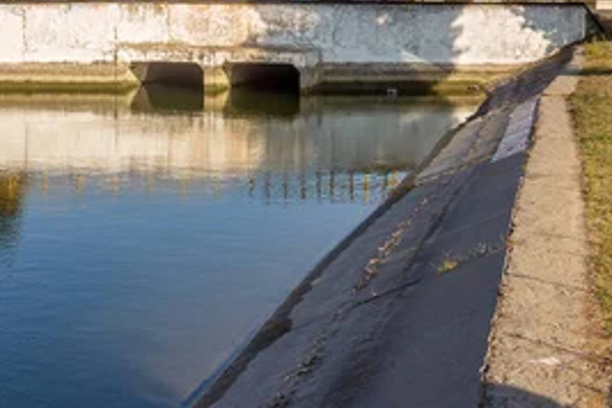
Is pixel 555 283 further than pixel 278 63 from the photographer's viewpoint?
No

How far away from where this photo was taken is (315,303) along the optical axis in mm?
12805

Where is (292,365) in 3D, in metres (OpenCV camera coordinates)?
(-0.12, 1.44, 9.97)

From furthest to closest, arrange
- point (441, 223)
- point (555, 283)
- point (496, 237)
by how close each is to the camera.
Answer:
point (441, 223) > point (496, 237) > point (555, 283)

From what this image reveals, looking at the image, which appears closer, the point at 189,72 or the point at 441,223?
the point at 441,223

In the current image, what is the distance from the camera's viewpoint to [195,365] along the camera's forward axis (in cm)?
1222

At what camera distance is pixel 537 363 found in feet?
23.7

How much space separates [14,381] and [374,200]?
12.1 metres

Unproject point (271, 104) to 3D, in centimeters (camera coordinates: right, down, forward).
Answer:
(-132, -384, 4181)

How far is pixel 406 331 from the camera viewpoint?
9294 millimetres

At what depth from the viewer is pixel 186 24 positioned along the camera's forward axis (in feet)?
150

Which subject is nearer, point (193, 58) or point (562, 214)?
point (562, 214)

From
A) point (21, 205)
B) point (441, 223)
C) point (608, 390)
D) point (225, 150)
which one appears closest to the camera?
point (608, 390)

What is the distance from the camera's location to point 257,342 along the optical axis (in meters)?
12.1

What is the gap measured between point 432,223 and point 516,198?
223 cm

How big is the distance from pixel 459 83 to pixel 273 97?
762 centimetres

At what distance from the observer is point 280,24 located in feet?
148

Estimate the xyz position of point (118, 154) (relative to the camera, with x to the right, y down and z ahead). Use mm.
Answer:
(-4894, -1286, 28357)

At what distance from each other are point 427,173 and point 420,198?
354 centimetres

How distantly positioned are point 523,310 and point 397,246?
6.00 m

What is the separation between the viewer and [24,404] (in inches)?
431

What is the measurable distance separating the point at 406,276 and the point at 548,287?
2.99 metres

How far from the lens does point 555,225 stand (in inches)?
443
